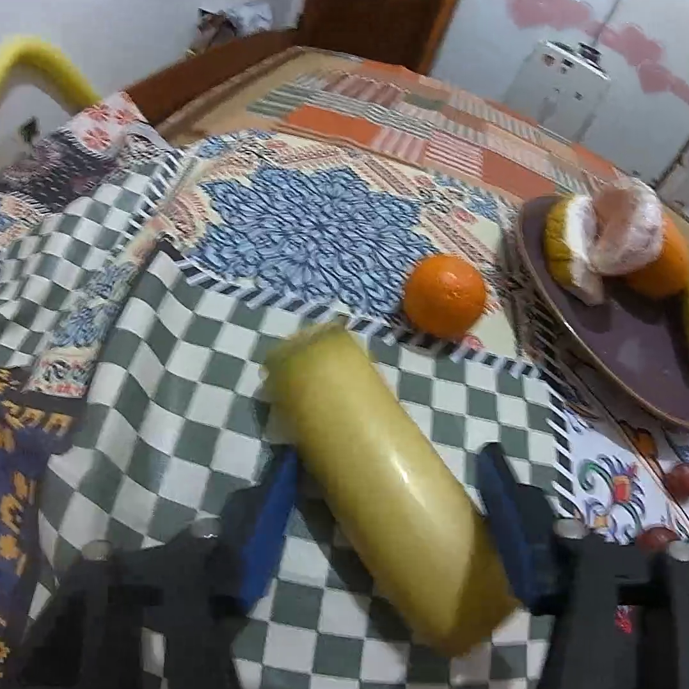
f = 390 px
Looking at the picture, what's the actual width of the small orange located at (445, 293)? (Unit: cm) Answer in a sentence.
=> The true width of the small orange located at (445, 293) is 3.5 centimetres.
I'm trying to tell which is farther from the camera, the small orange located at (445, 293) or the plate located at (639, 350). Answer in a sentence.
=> Out of the small orange located at (445, 293) and the plate located at (639, 350), the one further from the camera is the plate.
